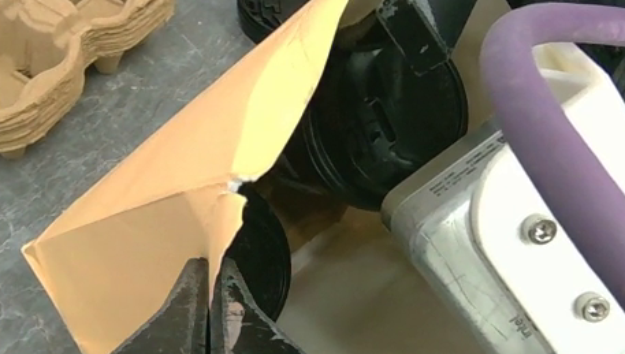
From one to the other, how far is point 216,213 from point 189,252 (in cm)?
2.0

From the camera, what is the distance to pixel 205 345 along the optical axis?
0.309 ft

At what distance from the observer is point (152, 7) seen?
436 millimetres

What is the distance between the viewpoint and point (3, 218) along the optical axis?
38.3 centimetres

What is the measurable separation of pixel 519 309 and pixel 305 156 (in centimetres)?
16.1

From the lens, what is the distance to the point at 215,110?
0.160 metres

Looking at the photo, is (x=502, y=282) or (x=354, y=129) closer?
(x=502, y=282)

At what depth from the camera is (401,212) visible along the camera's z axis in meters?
0.128

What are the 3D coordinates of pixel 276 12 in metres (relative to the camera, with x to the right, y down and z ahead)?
(-0.033, -0.145, 0.529)

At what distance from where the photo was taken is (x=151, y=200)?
0.524 ft

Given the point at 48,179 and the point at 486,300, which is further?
the point at 48,179

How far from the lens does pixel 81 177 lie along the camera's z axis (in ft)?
1.365

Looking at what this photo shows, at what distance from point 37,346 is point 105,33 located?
22.1 cm

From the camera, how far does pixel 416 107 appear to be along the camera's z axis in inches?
10.74

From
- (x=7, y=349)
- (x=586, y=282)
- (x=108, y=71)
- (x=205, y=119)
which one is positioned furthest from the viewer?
(x=108, y=71)

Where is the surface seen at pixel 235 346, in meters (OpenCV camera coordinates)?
(-0.012, 0.026, 0.089)

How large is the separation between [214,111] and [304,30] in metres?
0.032
